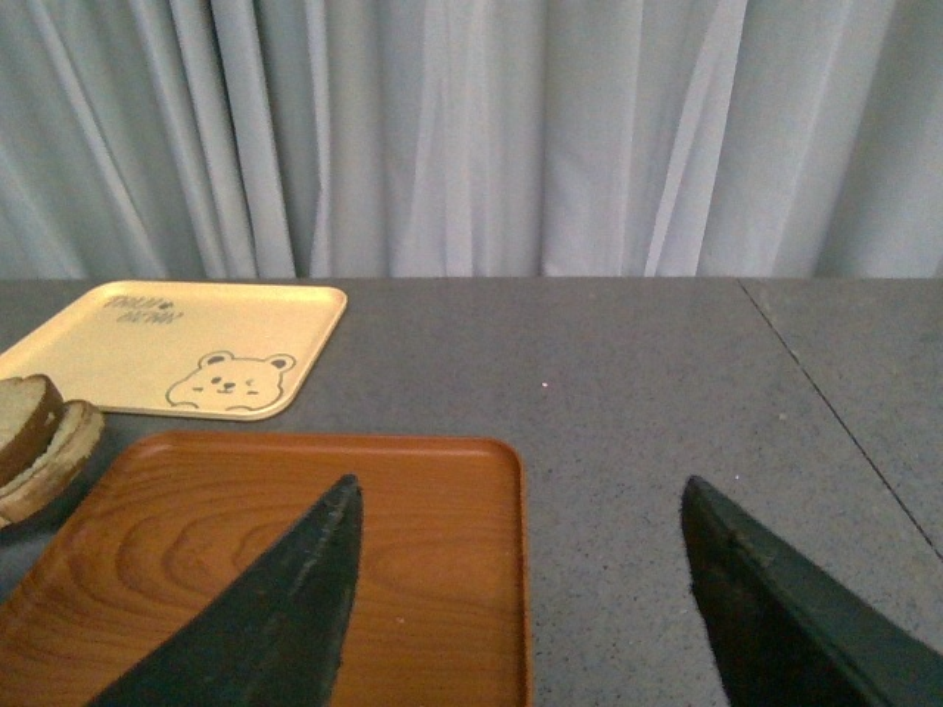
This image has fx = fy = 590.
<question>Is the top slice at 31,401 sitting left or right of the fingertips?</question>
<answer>left</answer>
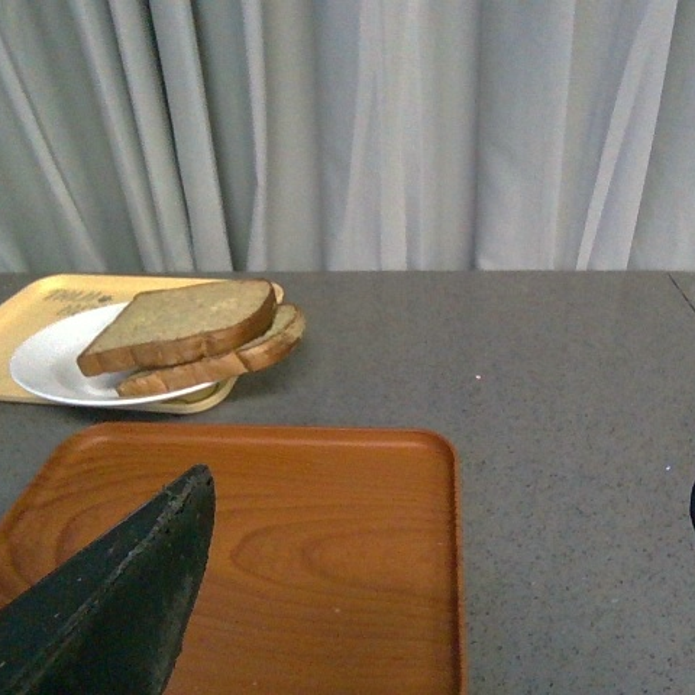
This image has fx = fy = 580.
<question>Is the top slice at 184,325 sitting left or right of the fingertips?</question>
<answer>left</answer>
